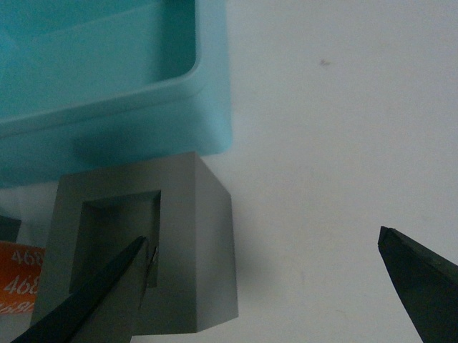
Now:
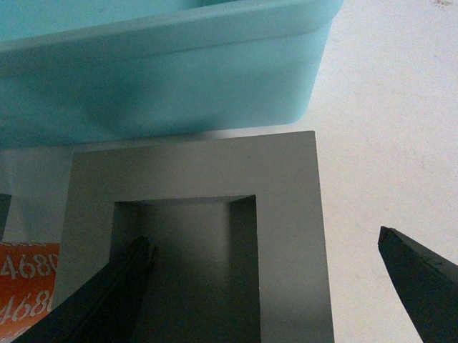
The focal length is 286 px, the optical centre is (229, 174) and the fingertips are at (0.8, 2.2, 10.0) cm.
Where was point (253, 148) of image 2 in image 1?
[161, 163]
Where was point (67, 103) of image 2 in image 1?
[63, 147]
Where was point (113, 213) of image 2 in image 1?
[81, 208]
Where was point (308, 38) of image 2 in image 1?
[195, 99]
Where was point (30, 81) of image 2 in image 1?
[40, 134]
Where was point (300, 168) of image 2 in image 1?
[186, 172]
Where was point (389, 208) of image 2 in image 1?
[289, 207]
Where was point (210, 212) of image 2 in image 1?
[143, 207]
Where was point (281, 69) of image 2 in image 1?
[190, 117]
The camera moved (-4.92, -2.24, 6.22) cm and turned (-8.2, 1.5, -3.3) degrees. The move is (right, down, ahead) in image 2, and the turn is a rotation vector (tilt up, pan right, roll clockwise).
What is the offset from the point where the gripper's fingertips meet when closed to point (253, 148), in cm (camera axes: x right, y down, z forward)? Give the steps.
In image 1: (161, 163)
Lens distortion: small
With the camera's turn undone = (161, 163) rotated by (8.2, -1.5, 3.3) degrees = (154, 117)
Shift in x = 154 - 253 = -99 px
Pixels from centre = 154 - 229 = -75 px
Depth = (focal length * move right - pixels from centre * move ahead) / shift = (286 * (-4.92) - (-75) * 6.22) / (-99) = (-1407.12 - (-466.5)) / (-99) = -940.62 / (-99) = 9.5 cm
Right of the camera = (x - centre x) * depth / focal length = (253 - 229) * 9.5 / 286 = 0.8 cm
Down from the camera = (y - centre y) * depth / focal length = (148 - 174) * 9.5 / 286 = -0.9 cm
Offset = (right, down, depth) - fingertips = (0.8, -0.9, 9.5) - (0.8, 2.2, 10.0) = (0.0, -3.1, -0.5) cm
Between the fingers? no
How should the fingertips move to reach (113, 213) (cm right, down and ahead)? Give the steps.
In image 1: (81, 208)
Lens distortion: small
With the camera's turn undone = (81, 208) rotated by (8.2, -1.5, 3.3) degrees = (72, 158)
Shift in y = 158 - 213 = -55 px
Pixels from centre = 158 - 174 = -16 px
Depth = (focal length * move down - pixels from centre * move ahead) / shift = (286 * (-2.24) - (-16) * 6.22) / (-55) = (-640.64 - (-99.52)) / (-55) = -541.12 / (-55) = 9.8 cm
Right of the camera = (x - centre x) * depth / focal length = (113 - 229) * 9.8 / 286 = -4.0 cm
Down from the camera = (y - centre y) * depth / focal length = (213 - 174) * 9.8 / 286 = 1.3 cm
Offset = (right, down, depth) - fingertips = (-4.0, 1.3, 9.8) - (0.8, 2.2, 10.0) = (-4.8, -0.9, -0.2) cm
Between the fingers? maybe
